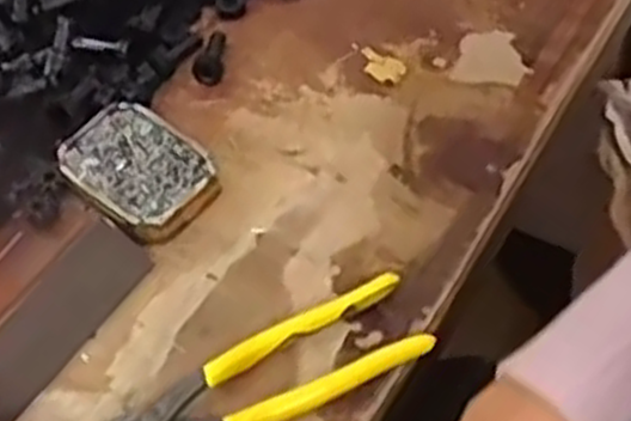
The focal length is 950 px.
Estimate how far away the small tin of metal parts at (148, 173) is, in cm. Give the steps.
Edges: (84, 125), (194, 216)
Physical span: about 8.1 cm
Span in the image = sqrt((194 - 84)^2 + (216 - 125)^2) = 143 px
Depth = focal length * physical span / span in the image = 950 * 8.1 / 143 = 53.8 cm
